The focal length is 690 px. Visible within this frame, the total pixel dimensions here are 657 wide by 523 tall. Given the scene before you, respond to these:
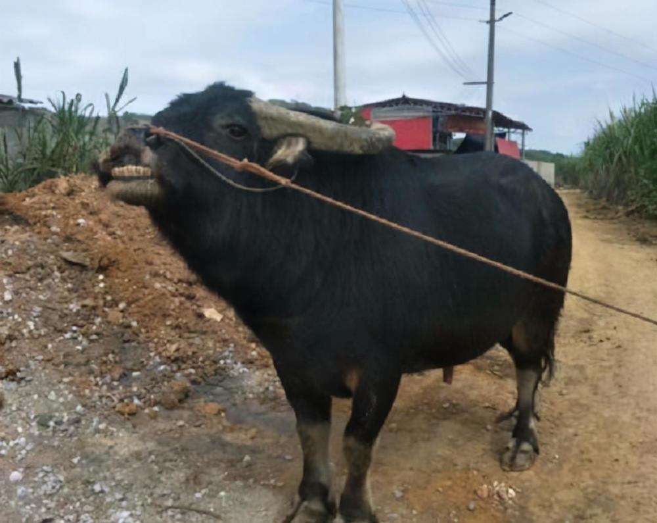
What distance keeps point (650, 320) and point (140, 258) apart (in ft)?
13.9

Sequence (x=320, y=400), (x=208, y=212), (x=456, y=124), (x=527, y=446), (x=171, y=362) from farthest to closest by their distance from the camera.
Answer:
1. (x=456, y=124)
2. (x=171, y=362)
3. (x=527, y=446)
4. (x=320, y=400)
5. (x=208, y=212)

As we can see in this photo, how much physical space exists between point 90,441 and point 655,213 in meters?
11.1

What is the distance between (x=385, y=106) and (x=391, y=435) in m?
22.4

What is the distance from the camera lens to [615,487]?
11.8 ft

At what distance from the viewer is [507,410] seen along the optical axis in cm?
468

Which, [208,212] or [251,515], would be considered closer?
[208,212]

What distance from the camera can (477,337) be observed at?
3502mm

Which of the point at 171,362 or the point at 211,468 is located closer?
the point at 211,468

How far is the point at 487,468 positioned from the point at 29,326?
3.18 m

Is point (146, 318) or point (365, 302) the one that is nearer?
point (365, 302)

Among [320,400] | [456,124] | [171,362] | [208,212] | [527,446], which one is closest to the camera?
[208,212]

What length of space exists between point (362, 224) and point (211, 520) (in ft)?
5.25

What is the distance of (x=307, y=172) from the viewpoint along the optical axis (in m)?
2.98

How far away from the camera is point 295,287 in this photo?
292 centimetres

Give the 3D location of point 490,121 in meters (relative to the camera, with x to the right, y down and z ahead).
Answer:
(4.86, -4.20, 20.69)

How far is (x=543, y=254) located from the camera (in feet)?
12.8

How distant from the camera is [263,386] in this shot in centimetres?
493

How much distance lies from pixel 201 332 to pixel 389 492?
89.6 inches

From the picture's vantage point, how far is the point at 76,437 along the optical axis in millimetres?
4004

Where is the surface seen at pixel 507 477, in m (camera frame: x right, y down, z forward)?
(0.99, 1.19, 3.81)

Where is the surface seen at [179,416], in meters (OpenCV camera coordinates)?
(-0.95, 0.99, 4.39)

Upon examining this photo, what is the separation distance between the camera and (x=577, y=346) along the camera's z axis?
5859 mm
